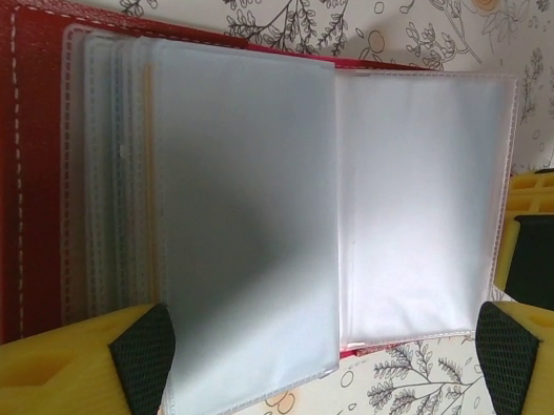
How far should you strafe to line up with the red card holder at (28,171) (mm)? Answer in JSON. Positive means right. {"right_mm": -64}
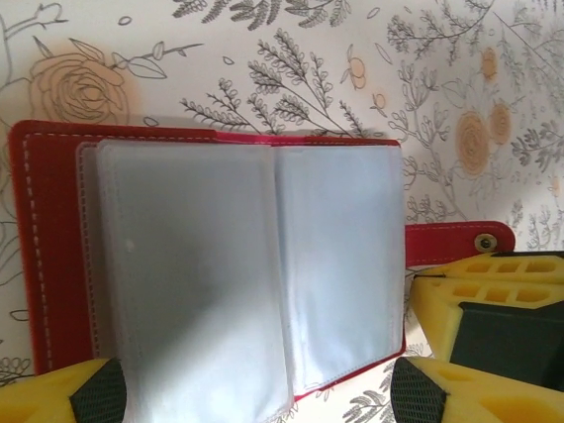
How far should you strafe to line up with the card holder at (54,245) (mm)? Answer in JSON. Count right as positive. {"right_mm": -52}
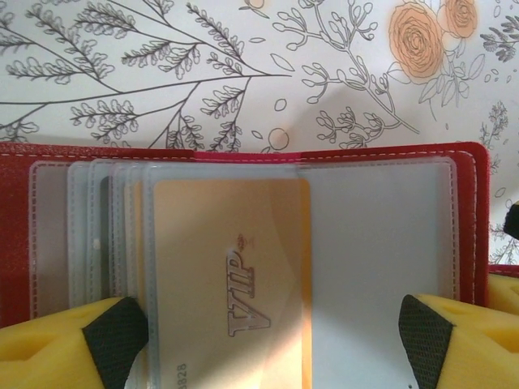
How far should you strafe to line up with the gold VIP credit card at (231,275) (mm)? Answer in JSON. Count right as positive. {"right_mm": -11}
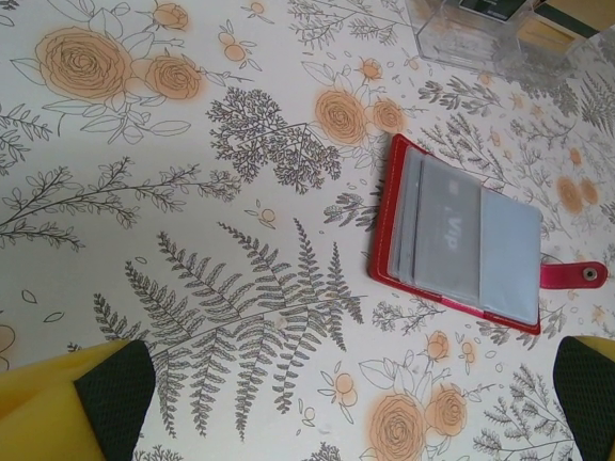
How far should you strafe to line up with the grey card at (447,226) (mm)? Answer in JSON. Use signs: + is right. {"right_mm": 69}
